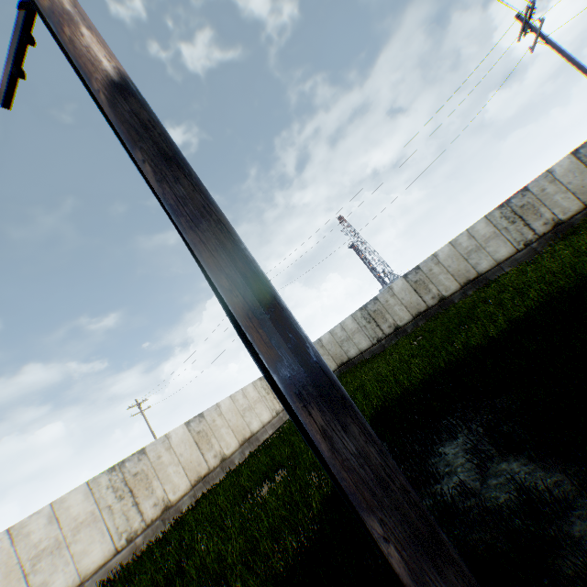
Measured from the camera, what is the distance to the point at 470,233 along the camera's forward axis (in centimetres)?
1880

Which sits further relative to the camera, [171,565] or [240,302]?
[171,565]

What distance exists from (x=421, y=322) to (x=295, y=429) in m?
11.7

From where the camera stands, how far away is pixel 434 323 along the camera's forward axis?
1786 cm

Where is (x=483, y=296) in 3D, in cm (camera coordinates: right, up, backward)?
(937, -16, -1445)

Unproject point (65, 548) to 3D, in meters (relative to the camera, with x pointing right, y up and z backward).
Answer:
(-8.15, -9.10, -10.49)

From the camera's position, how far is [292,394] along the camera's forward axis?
3.65ft

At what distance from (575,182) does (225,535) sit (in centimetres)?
2280

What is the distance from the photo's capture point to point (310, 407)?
108 cm

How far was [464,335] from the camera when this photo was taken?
984 centimetres

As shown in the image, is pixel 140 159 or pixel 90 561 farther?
pixel 90 561

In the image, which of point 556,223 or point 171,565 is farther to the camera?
point 556,223

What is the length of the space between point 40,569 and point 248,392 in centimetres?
1228

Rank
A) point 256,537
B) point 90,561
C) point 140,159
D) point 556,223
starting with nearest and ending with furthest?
point 140,159, point 256,537, point 90,561, point 556,223

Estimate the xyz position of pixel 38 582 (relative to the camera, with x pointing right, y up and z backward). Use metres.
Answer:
(-8.36, -9.51, -9.64)

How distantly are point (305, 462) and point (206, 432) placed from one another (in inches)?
393

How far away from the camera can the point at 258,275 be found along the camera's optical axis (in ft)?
4.04

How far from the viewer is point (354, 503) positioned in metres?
1.05

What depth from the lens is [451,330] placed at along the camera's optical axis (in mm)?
12219

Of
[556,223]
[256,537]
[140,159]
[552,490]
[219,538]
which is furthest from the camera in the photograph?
[556,223]

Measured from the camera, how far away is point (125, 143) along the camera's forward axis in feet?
5.09

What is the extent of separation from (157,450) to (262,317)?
16683 millimetres

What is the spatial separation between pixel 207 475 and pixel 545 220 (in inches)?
926
